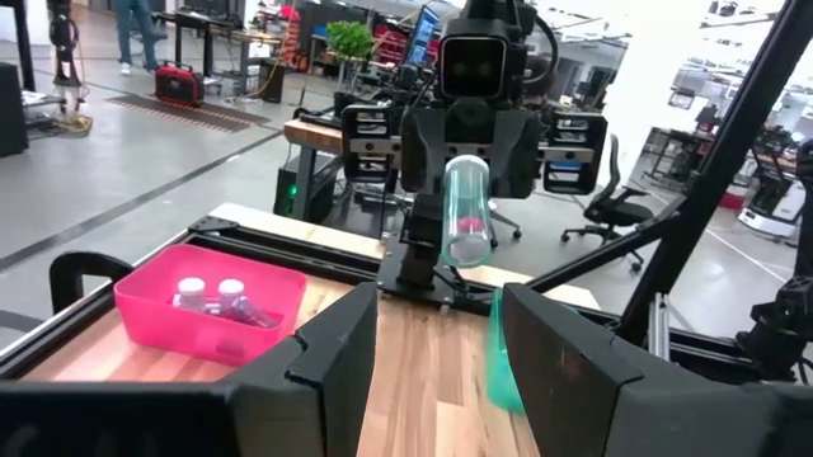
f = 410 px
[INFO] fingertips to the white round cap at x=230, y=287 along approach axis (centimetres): 33.9
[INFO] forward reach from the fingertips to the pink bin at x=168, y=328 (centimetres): 28.5
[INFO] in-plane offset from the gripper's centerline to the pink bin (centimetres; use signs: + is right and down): (-27.4, 19.5)
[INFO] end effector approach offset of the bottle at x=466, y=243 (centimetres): 7.6
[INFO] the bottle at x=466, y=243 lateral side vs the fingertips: right
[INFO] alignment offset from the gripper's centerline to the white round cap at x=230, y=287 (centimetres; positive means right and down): (-22.4, 17.4)
